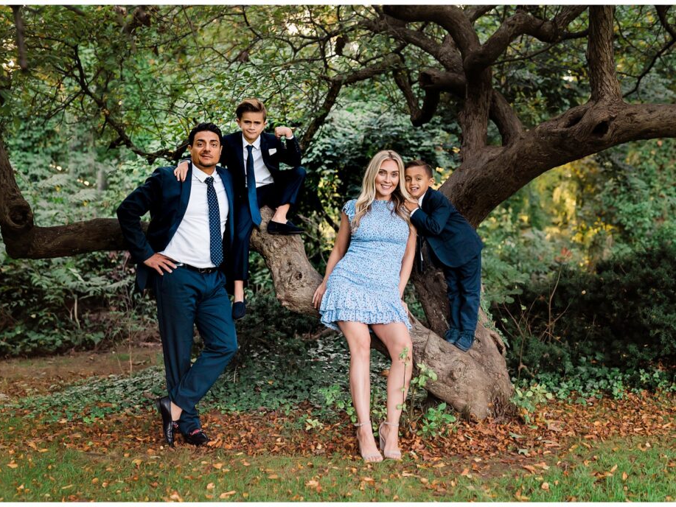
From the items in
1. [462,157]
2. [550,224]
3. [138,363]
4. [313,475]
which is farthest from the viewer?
[550,224]

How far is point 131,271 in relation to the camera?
32.2 ft

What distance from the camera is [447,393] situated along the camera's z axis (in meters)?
5.01

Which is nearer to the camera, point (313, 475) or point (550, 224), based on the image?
point (313, 475)

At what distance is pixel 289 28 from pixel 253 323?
10.0 feet

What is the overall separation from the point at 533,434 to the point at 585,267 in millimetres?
4353

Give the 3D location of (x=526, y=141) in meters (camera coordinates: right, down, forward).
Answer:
(1.57, -0.93, 5.42)

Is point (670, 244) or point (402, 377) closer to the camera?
point (402, 377)

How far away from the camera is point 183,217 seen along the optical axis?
4.55 m

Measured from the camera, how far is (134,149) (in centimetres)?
669

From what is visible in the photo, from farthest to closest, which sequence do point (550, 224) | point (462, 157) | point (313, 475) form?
point (550, 224)
point (462, 157)
point (313, 475)

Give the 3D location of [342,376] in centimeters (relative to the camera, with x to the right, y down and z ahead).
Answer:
(4, 120, 640)

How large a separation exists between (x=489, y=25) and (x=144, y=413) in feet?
19.4

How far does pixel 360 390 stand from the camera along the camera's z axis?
4.40 m

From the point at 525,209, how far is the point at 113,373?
29.4 feet

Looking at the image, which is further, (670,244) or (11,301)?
(11,301)

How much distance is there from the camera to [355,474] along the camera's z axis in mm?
4046

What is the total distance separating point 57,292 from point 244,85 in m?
4.73

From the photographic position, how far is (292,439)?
4844mm

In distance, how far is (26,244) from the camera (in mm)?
5425

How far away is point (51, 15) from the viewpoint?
5623 millimetres

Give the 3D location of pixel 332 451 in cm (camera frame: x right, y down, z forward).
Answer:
(-4, 137, 456)

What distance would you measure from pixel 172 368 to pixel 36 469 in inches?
41.0
